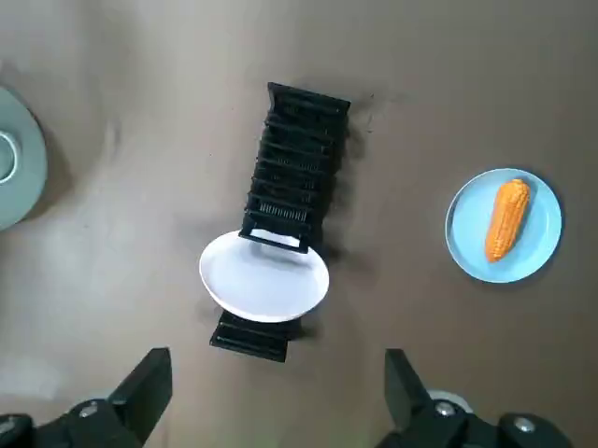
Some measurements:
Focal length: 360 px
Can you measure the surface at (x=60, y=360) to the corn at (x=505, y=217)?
78.8cm

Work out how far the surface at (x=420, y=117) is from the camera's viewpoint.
57.5cm

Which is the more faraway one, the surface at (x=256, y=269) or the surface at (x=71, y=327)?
the surface at (x=71, y=327)

